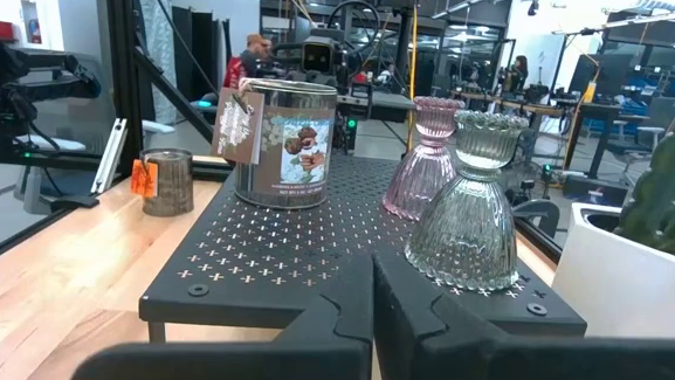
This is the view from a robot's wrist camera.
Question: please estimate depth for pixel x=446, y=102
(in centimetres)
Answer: 29.7 cm.

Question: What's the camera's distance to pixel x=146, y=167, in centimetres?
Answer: 54.3 cm.

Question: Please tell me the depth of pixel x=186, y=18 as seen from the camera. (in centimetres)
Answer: 508.3 cm.

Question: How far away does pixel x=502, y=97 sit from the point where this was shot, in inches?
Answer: 174.8 in.

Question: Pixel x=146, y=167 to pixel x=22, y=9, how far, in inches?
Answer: 179.9 in.

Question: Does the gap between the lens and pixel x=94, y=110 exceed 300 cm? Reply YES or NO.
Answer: NO.

